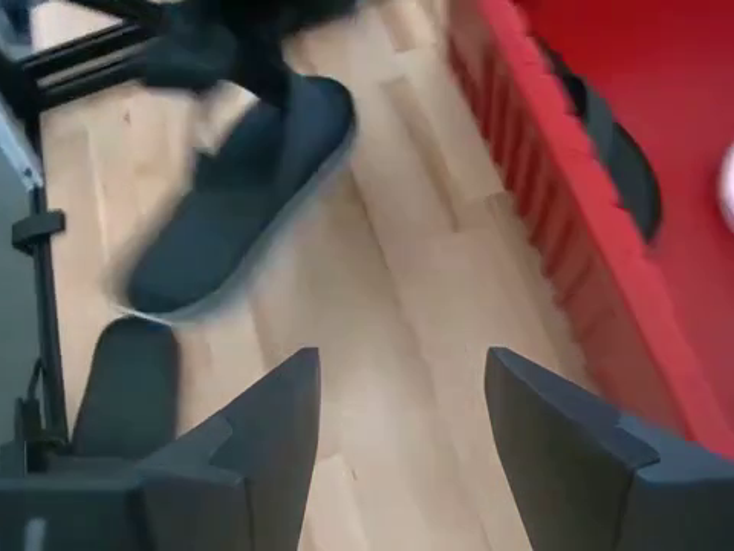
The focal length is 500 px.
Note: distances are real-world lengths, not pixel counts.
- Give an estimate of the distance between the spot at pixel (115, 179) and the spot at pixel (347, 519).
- Around 43.5 cm, point to point.
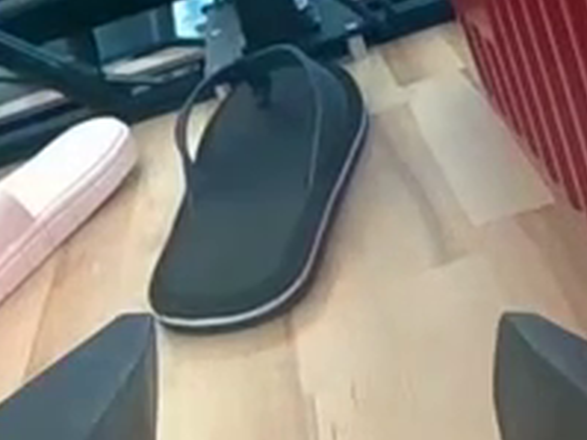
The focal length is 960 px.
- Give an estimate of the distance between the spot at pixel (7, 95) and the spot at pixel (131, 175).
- Around 25.6 cm, point to point.
